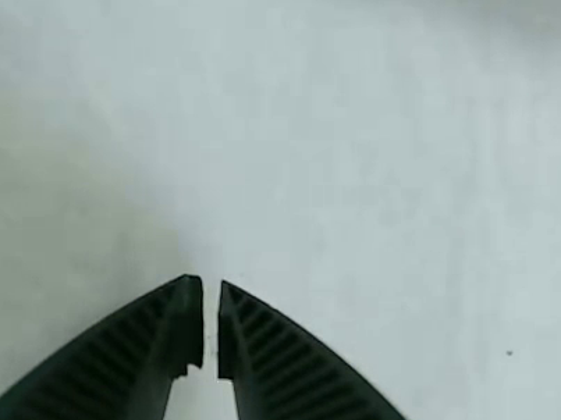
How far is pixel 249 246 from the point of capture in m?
0.14

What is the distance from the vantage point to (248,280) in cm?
14.1

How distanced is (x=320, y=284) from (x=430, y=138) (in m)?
0.04

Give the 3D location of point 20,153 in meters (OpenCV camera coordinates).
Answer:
(-0.057, -0.012, 0.134)

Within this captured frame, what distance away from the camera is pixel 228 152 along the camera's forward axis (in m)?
0.14

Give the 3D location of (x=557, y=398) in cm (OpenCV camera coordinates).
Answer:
(6.4, 4.4, 15.2)

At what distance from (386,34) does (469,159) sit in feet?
0.11

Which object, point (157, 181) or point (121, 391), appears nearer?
point (121, 391)

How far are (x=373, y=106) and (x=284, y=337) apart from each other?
0.195ft

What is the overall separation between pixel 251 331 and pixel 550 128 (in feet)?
0.28

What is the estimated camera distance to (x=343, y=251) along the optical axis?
0.471 feet

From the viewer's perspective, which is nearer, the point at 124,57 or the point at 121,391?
the point at 121,391

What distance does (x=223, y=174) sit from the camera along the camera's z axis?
0.14 m

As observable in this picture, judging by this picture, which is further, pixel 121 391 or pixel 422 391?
pixel 422 391

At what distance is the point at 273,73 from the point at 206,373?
2.73 inches

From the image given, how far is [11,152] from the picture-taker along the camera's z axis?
0.13 m

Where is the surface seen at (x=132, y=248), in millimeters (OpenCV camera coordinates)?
(-33, 9, 138)

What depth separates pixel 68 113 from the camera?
13.5cm

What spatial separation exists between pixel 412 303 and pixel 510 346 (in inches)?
0.99

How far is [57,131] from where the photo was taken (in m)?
0.14

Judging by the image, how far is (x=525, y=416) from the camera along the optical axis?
151mm
